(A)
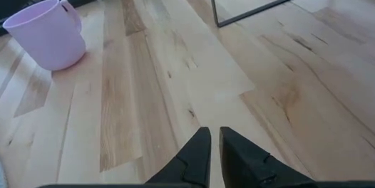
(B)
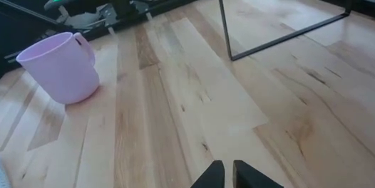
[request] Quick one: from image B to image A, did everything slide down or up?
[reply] up
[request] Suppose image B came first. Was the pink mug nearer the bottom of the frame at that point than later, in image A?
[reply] yes
